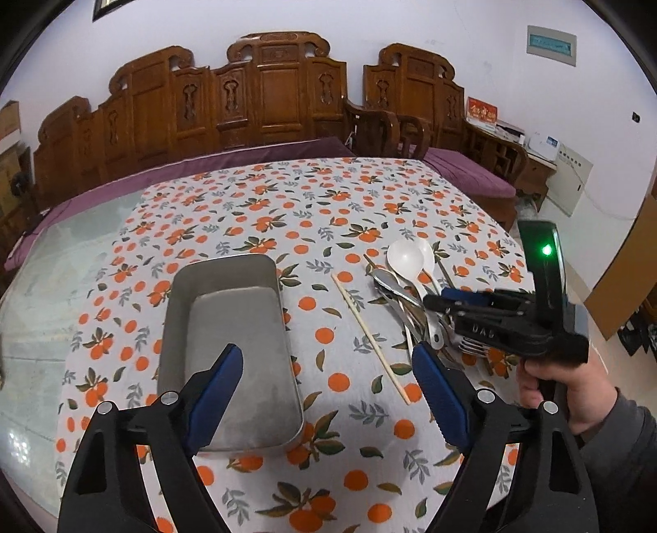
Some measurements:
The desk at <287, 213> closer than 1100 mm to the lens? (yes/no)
Yes.
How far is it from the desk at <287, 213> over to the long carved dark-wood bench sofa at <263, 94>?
994 mm.
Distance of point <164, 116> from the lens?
885 mm.
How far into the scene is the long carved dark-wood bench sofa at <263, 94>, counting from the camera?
980 mm.
